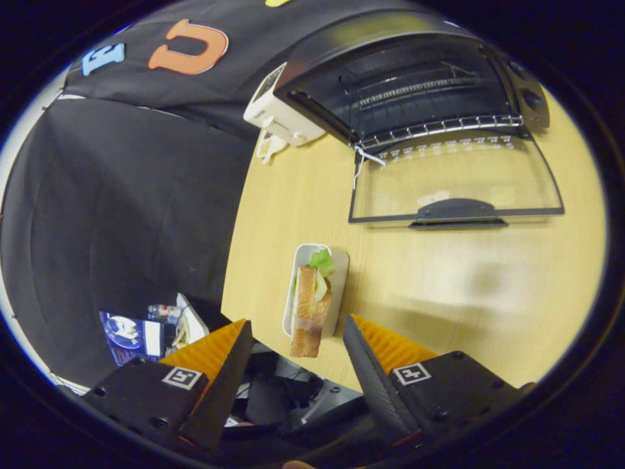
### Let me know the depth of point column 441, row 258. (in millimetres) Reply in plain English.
Approximately 215 mm.

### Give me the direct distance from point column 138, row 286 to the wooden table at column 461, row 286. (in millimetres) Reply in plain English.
Estimated: 1310 mm.

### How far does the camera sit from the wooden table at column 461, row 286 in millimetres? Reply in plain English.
187 mm.

